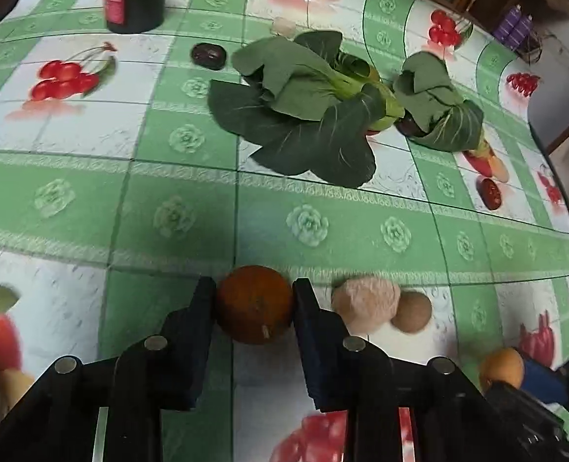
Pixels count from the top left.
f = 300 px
Depth reading at pixel (425,278)? Use cm. Return JSON. Answer: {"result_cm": 17.3}
Depth reading at pixel (453,212)? Use cm. Return JSON. Answer: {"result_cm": 20.9}
Depth reading at pixel (270,116)? Use cm. Return JSON. Answer: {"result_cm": 17.6}
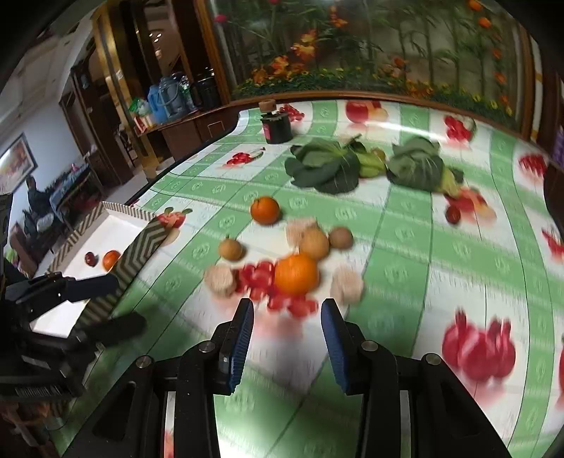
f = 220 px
Depth reading at pixel (118,250)? Use cm. Return JSON. Answer: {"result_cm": 26.4}
Depth reading at pixel (445,122)? Use cm. Return JSON. Answer: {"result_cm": 27.0}
Depth reading at pixel (235,227)? Use cm. Return JSON. Answer: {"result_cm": 24.9}
